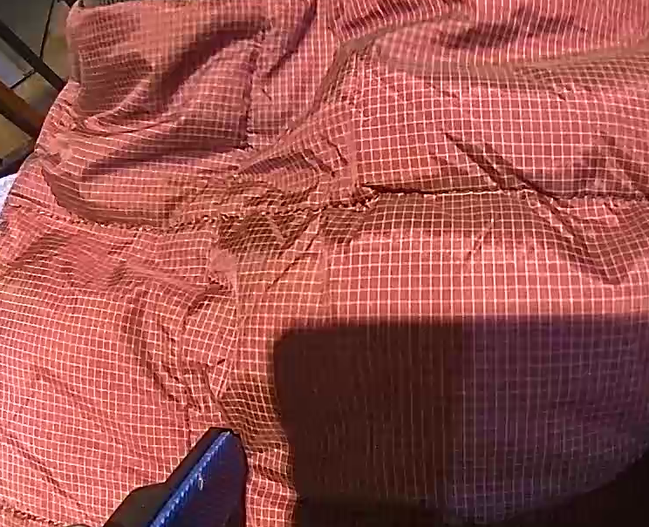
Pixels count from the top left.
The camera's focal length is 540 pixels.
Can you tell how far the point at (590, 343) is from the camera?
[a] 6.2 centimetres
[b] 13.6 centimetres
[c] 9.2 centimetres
[c]
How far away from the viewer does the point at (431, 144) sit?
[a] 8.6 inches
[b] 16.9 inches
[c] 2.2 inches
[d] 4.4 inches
[d]
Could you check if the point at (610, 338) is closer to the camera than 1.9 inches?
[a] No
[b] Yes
[a]
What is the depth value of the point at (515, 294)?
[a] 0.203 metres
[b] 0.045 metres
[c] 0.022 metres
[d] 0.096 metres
[d]
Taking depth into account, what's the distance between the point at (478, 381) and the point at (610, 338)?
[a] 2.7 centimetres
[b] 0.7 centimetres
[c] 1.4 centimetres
[a]
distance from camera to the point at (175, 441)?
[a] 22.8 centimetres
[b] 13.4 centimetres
[b]
